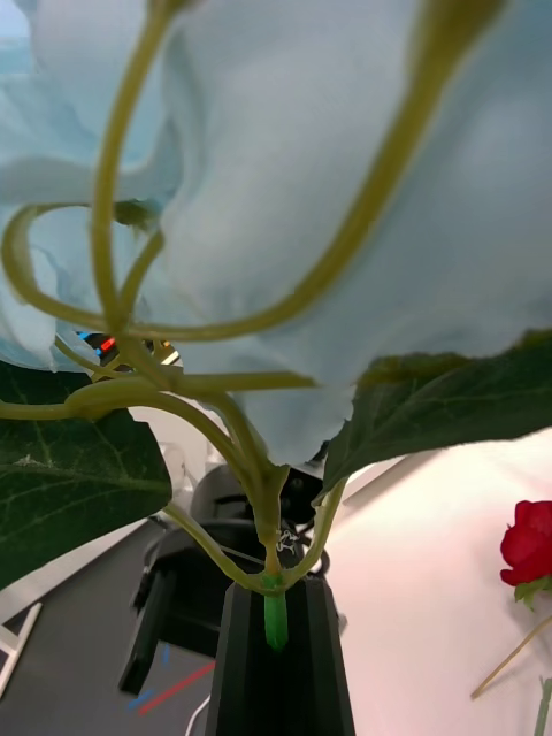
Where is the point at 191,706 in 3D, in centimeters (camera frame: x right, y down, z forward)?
(-26.4, 113.2, 149.9)

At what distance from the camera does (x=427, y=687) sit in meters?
0.402

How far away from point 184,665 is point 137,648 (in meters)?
1.749

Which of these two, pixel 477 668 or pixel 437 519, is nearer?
pixel 477 668

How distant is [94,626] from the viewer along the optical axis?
2.214 meters

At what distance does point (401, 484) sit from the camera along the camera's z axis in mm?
621

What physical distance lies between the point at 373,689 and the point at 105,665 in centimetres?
196.4

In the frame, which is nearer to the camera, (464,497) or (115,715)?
(464,497)

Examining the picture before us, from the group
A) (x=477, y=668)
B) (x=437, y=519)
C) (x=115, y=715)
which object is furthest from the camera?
(x=115, y=715)

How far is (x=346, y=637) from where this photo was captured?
49.0cm

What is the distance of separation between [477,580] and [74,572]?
291.3cm

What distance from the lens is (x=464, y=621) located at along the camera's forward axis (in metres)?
0.427

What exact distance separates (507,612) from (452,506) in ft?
0.468

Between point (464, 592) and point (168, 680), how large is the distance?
1.622 metres

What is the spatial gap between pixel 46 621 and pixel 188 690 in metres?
1.413

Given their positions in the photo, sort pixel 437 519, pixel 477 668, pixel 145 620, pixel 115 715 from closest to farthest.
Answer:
pixel 145 620
pixel 477 668
pixel 437 519
pixel 115 715

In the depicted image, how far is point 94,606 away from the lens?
235.7cm

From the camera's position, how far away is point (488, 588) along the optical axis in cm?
43.8

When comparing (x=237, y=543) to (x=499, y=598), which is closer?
(x=237, y=543)

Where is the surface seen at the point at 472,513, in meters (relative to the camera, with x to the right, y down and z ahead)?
(0.232, 0.165, 0.515)

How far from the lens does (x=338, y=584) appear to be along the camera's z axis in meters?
0.552

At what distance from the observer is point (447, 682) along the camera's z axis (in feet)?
1.297

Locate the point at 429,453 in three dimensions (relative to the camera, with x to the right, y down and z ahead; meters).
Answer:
(0.224, 0.118, 0.634)
